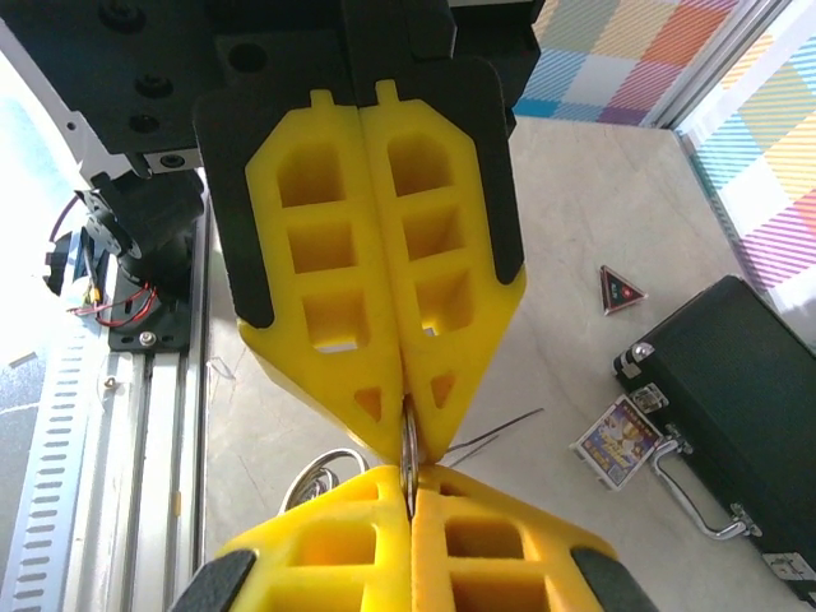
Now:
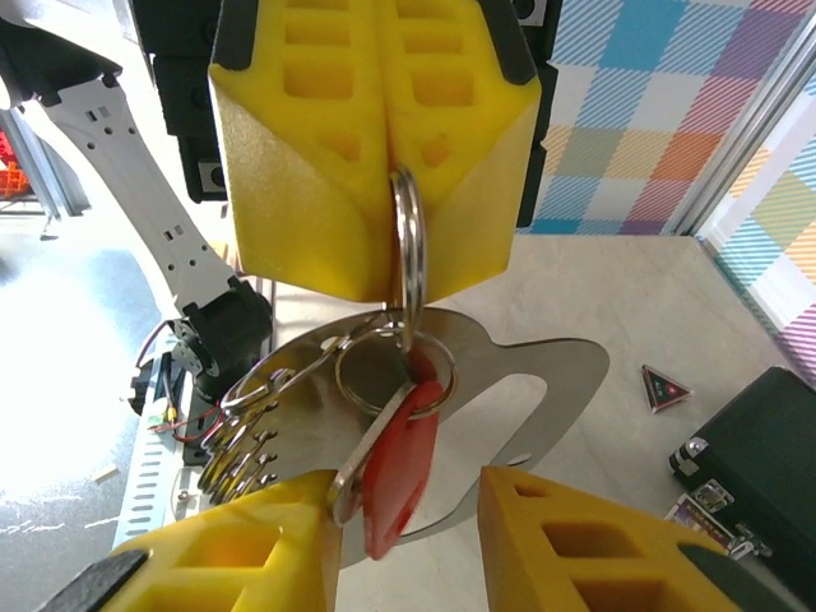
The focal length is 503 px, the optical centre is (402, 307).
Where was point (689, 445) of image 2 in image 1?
[635, 350]
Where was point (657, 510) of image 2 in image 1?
[595, 409]
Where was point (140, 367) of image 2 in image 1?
[55, 242]
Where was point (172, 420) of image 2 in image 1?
[95, 302]
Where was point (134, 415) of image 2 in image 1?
[49, 293]
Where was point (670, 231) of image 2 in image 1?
[650, 122]
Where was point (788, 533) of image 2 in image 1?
[711, 435]
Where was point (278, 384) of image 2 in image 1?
moved
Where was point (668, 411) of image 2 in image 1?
[620, 313]
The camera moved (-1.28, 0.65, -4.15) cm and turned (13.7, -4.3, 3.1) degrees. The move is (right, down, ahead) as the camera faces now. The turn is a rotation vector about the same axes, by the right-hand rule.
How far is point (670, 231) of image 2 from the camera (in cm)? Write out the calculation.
Same point in image 1: (650, 122)
Lens distortion: small
With the camera's turn undone = (650, 122) rotated by (-13.7, 4.3, -3.1) degrees = (675, 232)
Shift in x = 675 - 670 = 5 px, too small to triangulate
Depth by eye ≈ 93.4 cm
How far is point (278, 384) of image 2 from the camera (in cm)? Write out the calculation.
Same point in image 1: it moved, so can't triangulate
Depth by eye ≈ 9.2 cm
